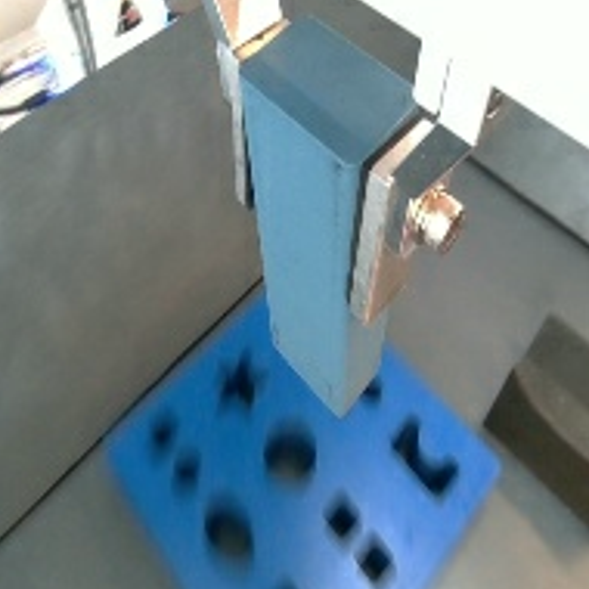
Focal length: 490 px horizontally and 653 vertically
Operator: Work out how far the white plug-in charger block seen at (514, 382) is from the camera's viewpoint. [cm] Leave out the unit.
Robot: can't see any white plug-in charger block
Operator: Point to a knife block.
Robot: not in view
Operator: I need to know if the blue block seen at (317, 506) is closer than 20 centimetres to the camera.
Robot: no
